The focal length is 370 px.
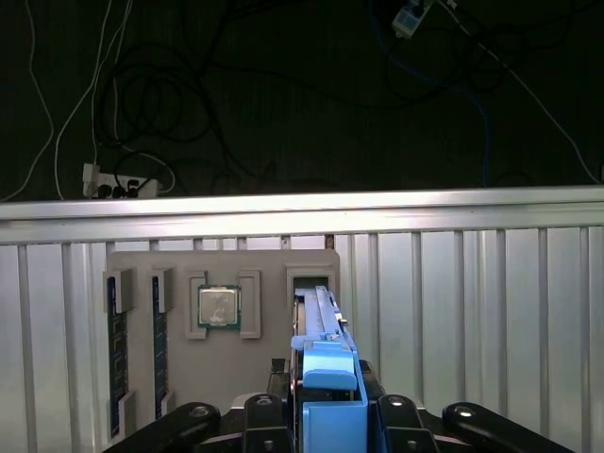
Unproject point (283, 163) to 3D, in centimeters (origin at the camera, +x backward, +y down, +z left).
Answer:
(-116.9, -21.2, 5.8)

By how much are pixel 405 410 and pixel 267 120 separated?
3.731ft

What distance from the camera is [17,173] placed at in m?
1.166

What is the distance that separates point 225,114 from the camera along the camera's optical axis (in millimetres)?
1161

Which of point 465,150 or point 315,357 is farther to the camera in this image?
point 465,150

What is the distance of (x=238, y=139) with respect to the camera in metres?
1.164

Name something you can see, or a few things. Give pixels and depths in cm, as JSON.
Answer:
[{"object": "disk", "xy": [320, 316], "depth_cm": 19.4}, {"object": "processor chip", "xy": [218, 306], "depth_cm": 32.0}, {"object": "grey holder tray", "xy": [255, 362], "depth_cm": 33.4}]

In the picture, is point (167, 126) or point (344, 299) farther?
point (167, 126)

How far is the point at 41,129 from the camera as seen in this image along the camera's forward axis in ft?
3.826

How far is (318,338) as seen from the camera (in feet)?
0.533

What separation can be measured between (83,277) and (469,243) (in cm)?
35.6

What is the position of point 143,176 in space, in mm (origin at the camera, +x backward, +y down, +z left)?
(-1165, -171, 495)

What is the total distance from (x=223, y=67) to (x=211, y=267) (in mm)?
1001

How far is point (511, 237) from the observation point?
345mm

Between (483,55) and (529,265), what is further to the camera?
(483,55)

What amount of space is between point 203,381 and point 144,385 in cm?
5.2

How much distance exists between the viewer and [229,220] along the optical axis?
0.340 m

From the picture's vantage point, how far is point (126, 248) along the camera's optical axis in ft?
1.105
